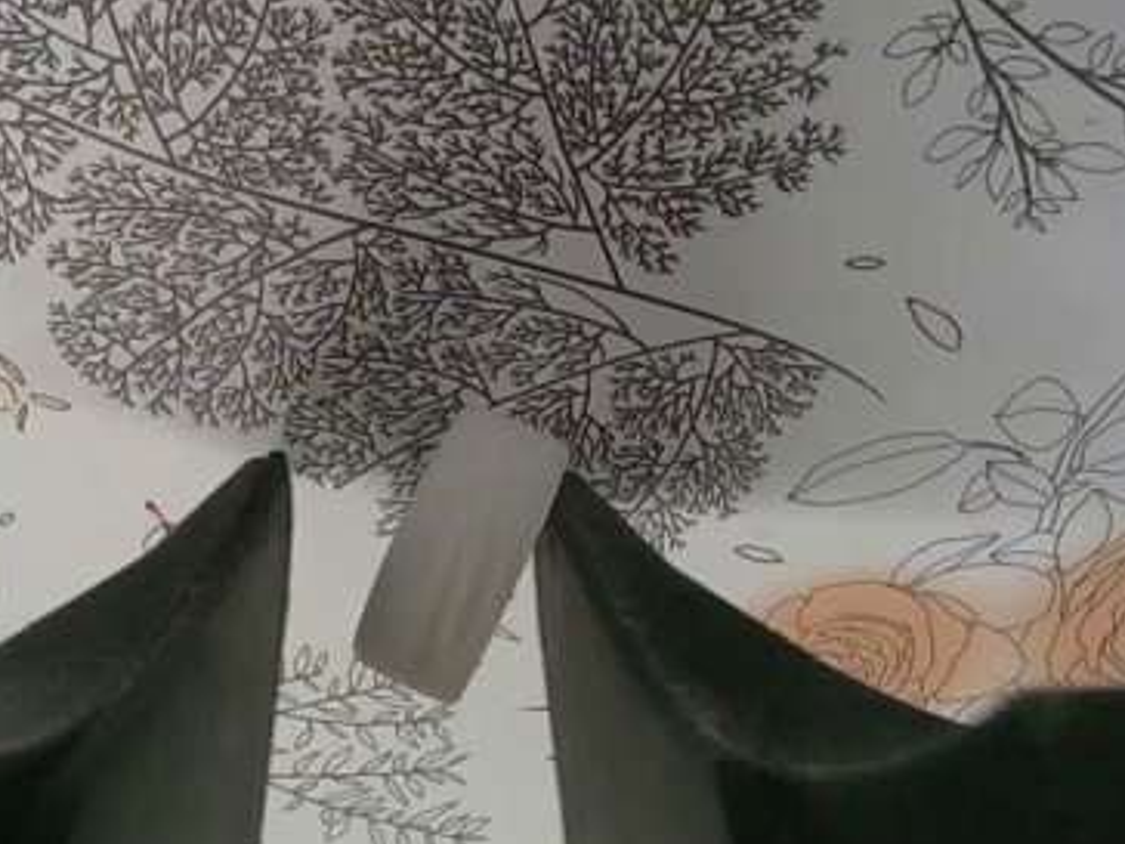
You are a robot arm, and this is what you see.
> To grasp the small white cap, what opening width is needed?
1.4 cm
> How long is it, the small white cap?
3.3 cm
